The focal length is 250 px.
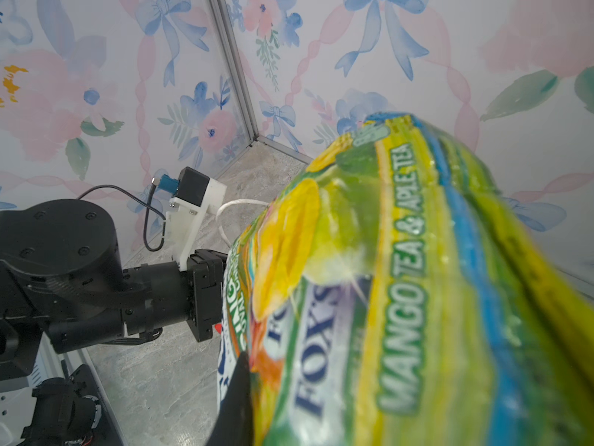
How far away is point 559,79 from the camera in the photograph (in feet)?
1.238

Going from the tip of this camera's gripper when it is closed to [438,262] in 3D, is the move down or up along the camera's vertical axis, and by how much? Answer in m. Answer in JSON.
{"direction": "up", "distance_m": 0.042}

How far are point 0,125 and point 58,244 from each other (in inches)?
18.84

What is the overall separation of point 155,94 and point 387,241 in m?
0.694

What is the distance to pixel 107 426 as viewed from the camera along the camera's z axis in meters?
0.423

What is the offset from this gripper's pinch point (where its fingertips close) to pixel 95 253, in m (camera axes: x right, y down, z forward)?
(-0.108, -0.033, 0.043)

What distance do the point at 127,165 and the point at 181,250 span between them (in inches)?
19.78

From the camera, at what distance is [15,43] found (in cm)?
34.8

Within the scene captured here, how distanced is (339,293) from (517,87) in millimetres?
494

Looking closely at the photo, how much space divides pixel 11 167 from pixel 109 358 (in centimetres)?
41.0

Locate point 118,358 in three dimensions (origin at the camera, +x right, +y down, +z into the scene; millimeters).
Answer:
(-389, 277, 494)

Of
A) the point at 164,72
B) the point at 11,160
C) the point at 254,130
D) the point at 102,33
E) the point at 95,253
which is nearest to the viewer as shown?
the point at 95,253

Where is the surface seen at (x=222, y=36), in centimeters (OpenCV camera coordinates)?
(-19.9, -45.8, 63.6)

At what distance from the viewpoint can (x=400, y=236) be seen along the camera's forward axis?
0.065 meters

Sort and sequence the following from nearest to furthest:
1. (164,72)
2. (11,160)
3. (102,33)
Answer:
1. (11,160)
2. (102,33)
3. (164,72)

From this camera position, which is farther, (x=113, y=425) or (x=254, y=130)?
(x=254, y=130)

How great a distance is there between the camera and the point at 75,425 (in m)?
0.388

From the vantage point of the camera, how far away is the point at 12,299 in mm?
128

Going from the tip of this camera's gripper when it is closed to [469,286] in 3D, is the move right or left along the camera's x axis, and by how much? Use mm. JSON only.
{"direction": "right", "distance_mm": 52}

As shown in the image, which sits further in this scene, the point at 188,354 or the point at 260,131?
the point at 260,131

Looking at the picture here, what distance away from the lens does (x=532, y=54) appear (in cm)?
37.4

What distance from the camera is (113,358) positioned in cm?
49.5

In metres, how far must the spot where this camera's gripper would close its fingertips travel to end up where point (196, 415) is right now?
0.471

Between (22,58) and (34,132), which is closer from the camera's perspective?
(22,58)

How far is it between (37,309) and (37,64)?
49.3 cm

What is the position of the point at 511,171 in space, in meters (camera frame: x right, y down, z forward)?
(0.359, -0.082, 0.483)

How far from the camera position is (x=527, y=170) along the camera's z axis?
467 mm
